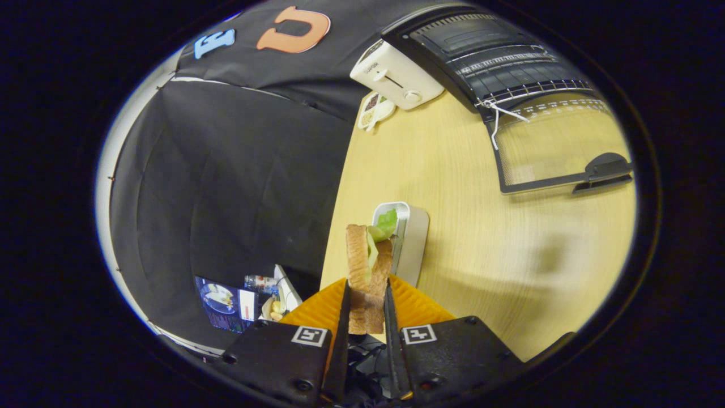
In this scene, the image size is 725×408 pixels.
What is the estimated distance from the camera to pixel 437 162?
278 mm

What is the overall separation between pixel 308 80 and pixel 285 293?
3.241 ft

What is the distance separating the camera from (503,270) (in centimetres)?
15.5

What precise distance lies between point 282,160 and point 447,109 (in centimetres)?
68.4

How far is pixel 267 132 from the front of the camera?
0.652m

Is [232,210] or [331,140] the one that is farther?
[331,140]

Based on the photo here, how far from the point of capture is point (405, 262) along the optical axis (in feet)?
0.741

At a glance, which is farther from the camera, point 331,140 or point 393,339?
point 331,140

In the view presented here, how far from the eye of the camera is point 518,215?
0.159m

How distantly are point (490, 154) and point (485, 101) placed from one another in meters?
0.086

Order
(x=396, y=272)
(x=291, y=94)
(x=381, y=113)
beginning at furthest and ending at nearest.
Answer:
(x=291, y=94) > (x=381, y=113) > (x=396, y=272)

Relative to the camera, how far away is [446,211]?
0.796 ft

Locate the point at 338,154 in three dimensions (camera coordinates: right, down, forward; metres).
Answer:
(-0.136, -0.309, 0.834)

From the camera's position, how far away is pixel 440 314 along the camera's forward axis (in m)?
0.084

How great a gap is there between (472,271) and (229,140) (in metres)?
0.924

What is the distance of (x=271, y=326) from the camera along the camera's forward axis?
0.212ft

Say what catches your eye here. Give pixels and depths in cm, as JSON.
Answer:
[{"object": "table", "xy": [464, 226], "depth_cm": 21.4}]

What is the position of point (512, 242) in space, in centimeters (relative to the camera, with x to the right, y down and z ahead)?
(16.1, 4.0, 15.7)
